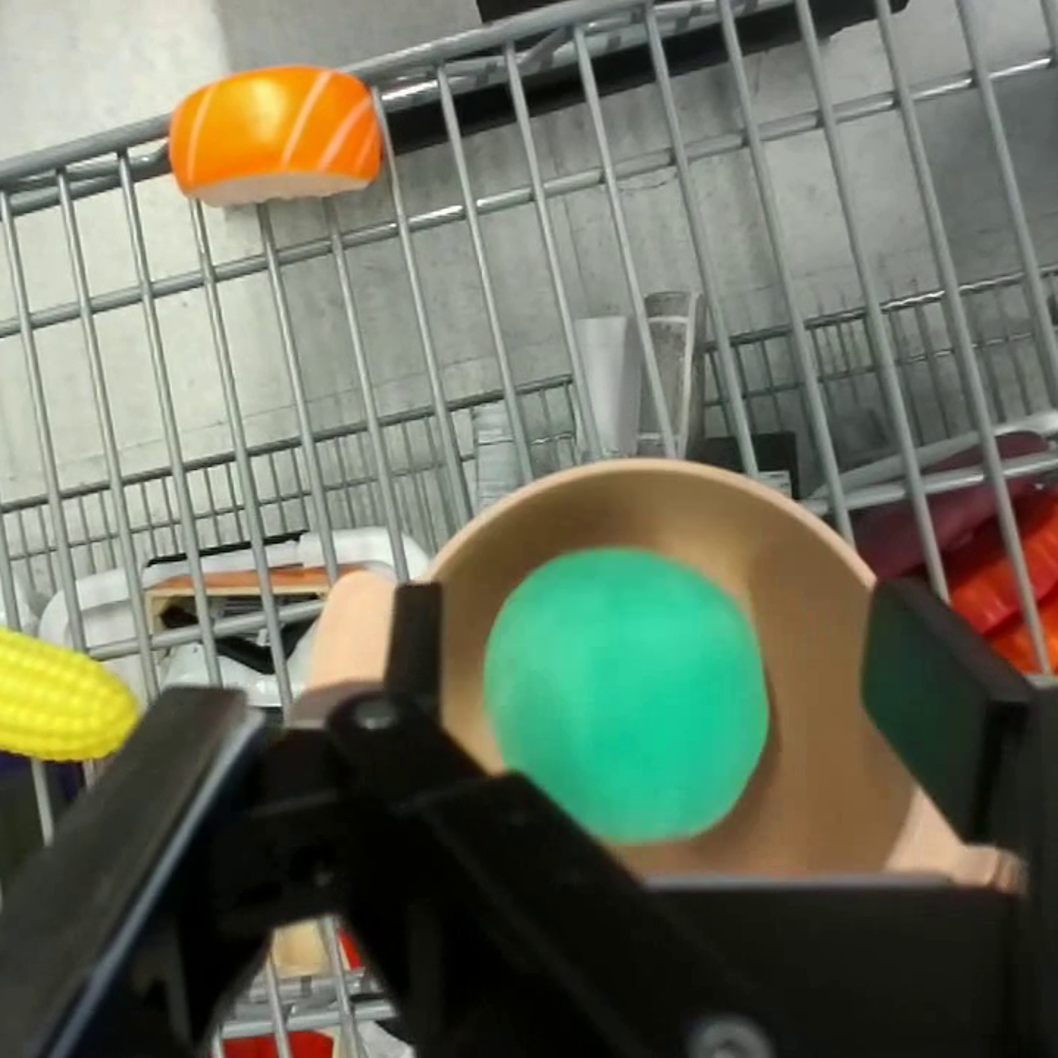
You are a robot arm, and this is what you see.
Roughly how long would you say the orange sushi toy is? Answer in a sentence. At full length, the orange sushi toy measures close to 5.9 cm.
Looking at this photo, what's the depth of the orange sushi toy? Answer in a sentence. Along the camera's viewing axis, the orange sushi toy is 28.1 cm out.
